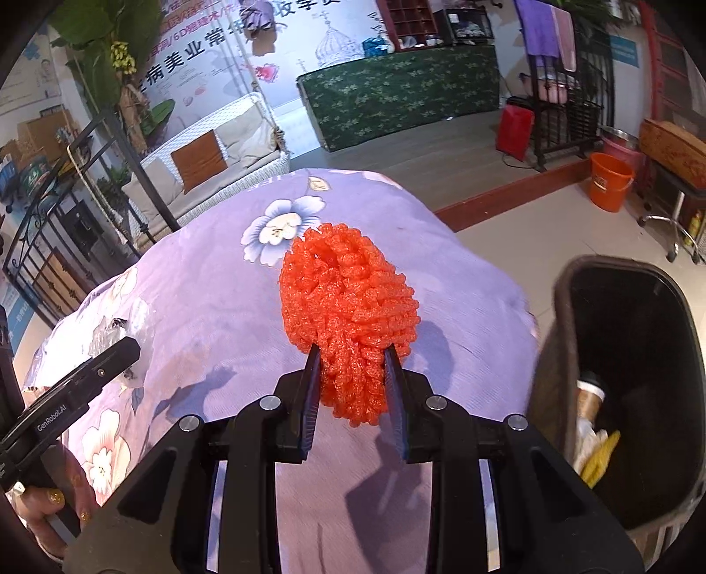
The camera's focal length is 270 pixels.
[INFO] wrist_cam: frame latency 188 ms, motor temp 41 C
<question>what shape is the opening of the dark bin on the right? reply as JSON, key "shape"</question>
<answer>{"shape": "rounded rectangle"}</answer>
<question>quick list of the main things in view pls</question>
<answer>gripper, mesh item, floral cloth, bins, sofa, plant</answer>
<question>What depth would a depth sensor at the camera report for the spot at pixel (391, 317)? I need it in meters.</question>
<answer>0.118</answer>
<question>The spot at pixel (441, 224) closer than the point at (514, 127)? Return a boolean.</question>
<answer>True</answer>
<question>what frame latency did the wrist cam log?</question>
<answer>188 ms</answer>
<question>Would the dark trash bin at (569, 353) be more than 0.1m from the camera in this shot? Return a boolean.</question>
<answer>True</answer>
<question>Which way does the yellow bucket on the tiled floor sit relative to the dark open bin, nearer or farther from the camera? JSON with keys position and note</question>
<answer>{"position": "farther", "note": "the bucket is orange, not yellow"}</answer>
